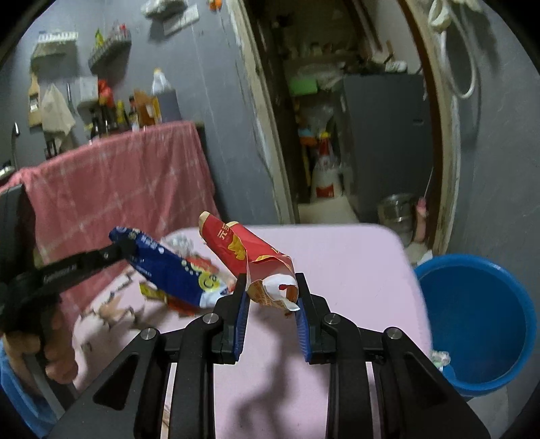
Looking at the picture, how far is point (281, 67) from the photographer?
4.119 feet

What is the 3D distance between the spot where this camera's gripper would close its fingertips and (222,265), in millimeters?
177

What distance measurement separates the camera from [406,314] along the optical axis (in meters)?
0.15

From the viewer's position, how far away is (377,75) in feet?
2.41

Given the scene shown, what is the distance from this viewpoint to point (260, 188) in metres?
0.79

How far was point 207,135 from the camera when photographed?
2.365 ft

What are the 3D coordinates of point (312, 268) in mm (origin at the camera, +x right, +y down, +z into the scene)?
(54, 53, 245)

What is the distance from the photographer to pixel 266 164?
2.428 ft

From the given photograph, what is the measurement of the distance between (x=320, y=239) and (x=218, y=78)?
0.69m

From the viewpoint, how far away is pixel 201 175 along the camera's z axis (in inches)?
26.24

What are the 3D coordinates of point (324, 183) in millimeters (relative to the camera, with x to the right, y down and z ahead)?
(458, -333, 1605)

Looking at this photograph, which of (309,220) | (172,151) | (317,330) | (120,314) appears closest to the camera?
(317,330)

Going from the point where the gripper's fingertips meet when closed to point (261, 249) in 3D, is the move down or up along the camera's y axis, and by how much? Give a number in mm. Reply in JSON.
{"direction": "up", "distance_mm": 22}

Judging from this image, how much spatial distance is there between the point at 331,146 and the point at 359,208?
66.3cm

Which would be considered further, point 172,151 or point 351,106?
point 351,106

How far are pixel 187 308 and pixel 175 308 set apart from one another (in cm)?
1.8

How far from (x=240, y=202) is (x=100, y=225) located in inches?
22.55

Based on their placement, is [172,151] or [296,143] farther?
[296,143]

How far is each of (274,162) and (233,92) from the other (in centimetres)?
30.5

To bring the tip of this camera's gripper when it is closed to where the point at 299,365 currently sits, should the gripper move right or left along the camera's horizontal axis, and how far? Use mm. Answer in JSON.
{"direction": "right", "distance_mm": 24}

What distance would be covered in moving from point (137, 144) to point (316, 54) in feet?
6.06

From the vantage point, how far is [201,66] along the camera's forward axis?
1.915ft

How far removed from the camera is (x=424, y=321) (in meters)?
0.13

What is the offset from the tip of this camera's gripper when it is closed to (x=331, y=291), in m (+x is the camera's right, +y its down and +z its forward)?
(0.066, 0.034, 0.074)

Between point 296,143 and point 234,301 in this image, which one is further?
point 296,143

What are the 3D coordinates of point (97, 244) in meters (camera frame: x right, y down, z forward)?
(-0.330, 0.038, 0.301)

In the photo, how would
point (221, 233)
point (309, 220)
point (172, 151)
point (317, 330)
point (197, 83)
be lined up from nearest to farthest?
point (317, 330) → point (221, 233) → point (172, 151) → point (197, 83) → point (309, 220)
